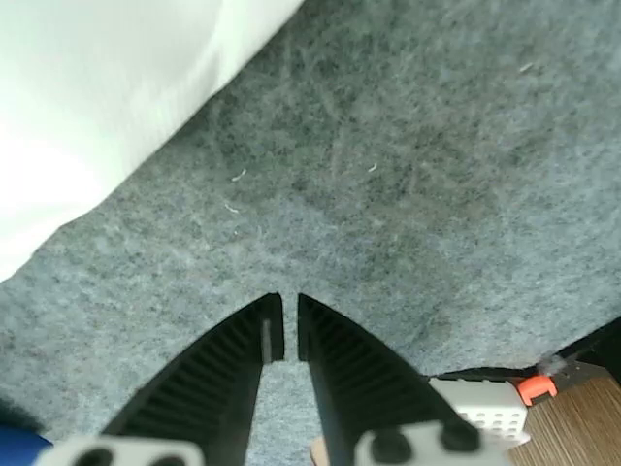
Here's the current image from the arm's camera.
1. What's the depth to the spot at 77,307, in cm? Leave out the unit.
15.4
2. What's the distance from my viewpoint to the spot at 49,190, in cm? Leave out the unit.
10.9
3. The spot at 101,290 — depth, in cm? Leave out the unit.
15.1
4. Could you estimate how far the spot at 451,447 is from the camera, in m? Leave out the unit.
0.072
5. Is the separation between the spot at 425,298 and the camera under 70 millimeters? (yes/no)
no
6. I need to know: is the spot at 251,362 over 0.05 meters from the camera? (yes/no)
yes
